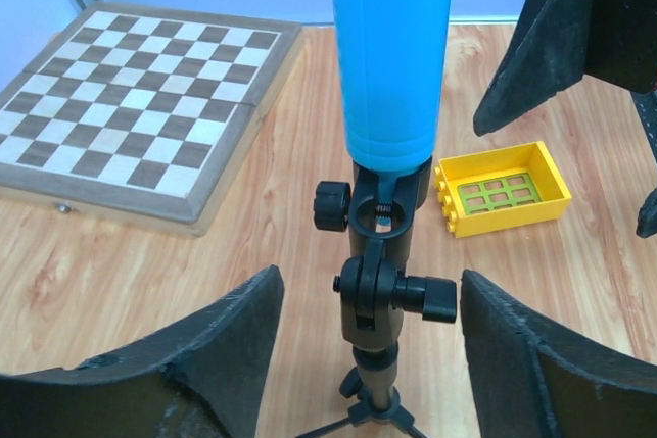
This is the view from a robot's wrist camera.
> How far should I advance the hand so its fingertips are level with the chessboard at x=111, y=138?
The along-axis distance from the fingertips to the chessboard works out to 26.1 cm.
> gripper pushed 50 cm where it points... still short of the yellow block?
No
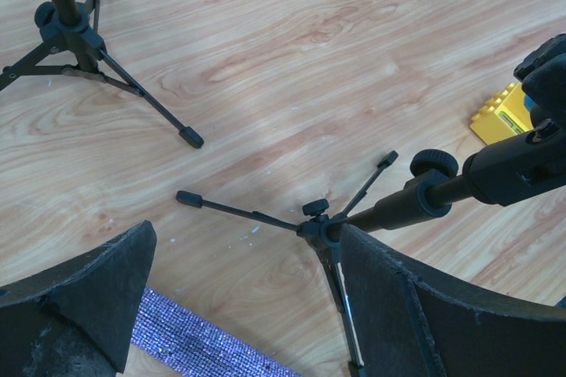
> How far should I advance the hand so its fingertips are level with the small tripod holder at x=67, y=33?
The along-axis distance from the fingertips to the small tripod holder at x=67, y=33 works out to 15.1 cm.
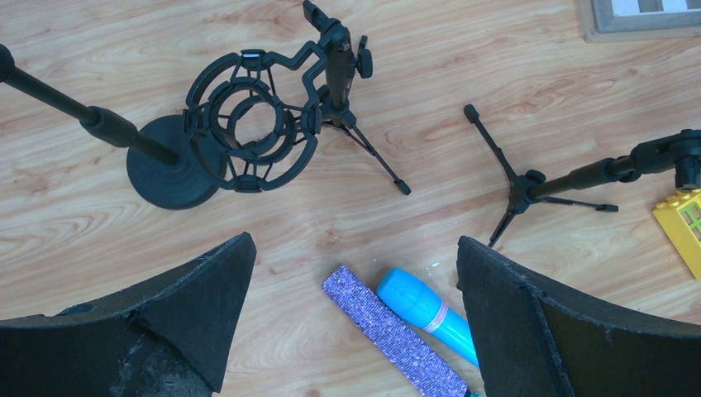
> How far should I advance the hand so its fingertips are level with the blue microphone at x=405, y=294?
The along-axis distance from the fingertips to the blue microphone works out to 7.6 cm.
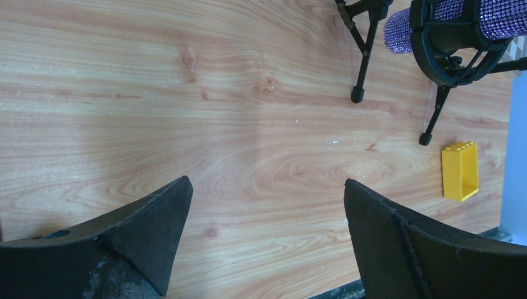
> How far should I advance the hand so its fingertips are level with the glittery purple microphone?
The along-axis distance from the fingertips to the glittery purple microphone works out to 8.5 cm.
